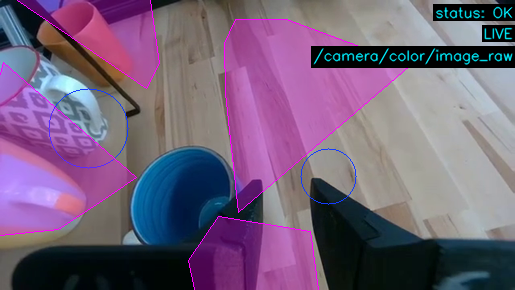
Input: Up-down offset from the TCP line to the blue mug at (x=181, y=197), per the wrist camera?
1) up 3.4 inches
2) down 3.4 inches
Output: 2
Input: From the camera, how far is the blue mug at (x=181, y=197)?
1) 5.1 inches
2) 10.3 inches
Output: 2
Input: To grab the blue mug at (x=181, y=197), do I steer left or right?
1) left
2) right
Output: 1
